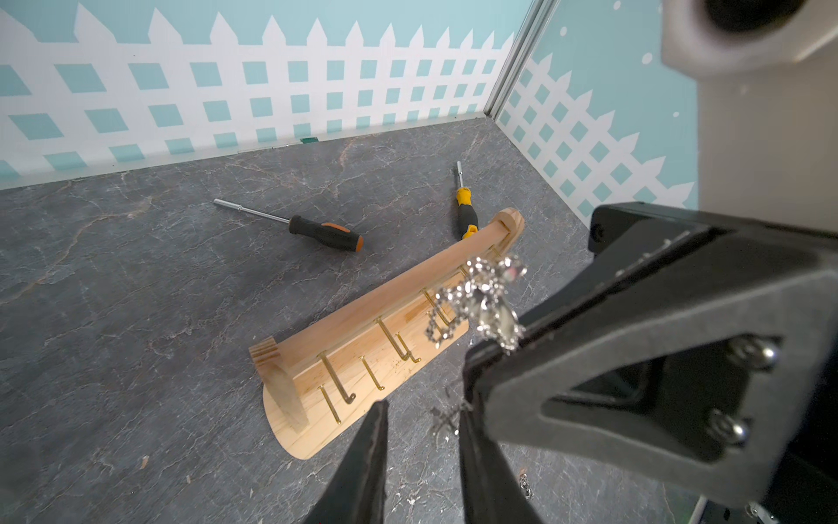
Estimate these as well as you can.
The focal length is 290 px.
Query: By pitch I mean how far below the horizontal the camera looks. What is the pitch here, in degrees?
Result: 54°
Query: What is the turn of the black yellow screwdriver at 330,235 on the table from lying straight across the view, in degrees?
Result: 11°
